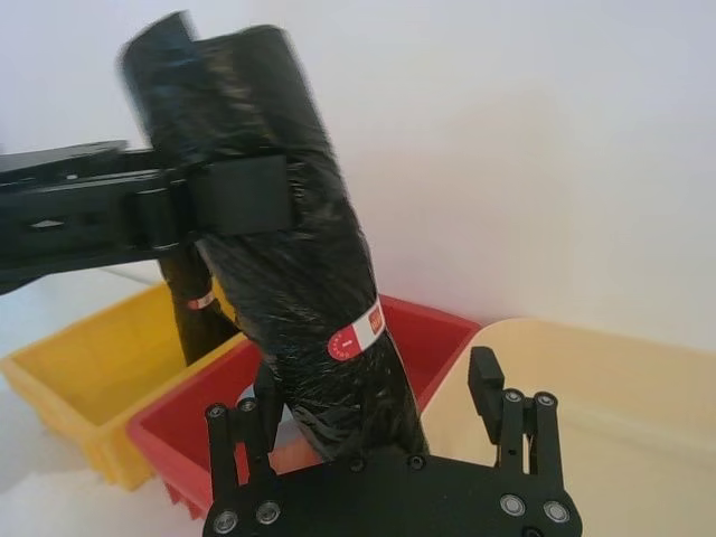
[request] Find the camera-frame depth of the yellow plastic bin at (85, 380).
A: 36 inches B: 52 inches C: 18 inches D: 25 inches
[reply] C: 18 inches
